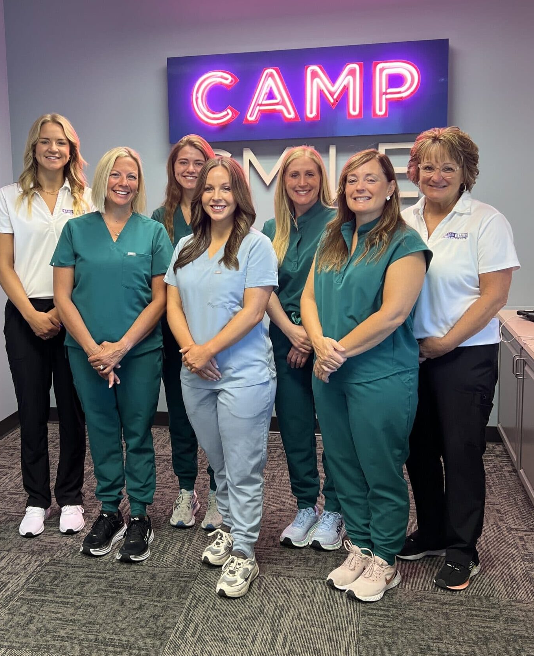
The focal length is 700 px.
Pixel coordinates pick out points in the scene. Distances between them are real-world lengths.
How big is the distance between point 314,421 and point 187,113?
209 cm

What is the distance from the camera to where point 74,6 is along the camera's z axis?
398cm

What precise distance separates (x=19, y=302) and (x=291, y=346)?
1.06 meters

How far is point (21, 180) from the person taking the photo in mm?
2687

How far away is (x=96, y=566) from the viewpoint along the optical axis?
252 centimetres

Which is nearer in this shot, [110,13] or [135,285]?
[135,285]

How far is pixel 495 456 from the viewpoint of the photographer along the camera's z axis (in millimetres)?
3734

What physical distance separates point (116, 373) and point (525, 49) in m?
2.72

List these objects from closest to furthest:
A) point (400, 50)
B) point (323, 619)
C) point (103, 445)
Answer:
point (323, 619) < point (103, 445) < point (400, 50)

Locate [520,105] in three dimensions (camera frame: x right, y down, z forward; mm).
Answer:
(1328, -1165, 3719)

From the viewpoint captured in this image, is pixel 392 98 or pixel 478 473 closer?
pixel 478 473

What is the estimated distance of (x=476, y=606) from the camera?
2292 millimetres

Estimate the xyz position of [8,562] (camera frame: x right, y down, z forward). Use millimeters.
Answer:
(-965, 873, 2556)

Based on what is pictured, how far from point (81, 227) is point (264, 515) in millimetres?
1450

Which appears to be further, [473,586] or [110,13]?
[110,13]

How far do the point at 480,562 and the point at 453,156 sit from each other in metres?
1.47

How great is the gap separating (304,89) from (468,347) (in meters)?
2.07

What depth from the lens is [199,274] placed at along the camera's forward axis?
7.61 ft

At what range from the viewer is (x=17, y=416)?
432 cm

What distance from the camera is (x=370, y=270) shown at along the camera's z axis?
7.05ft

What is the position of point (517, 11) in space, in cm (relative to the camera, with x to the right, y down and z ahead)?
(128, -162, 363)

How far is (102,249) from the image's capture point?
8.05ft

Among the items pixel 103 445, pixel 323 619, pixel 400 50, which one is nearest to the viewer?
pixel 323 619
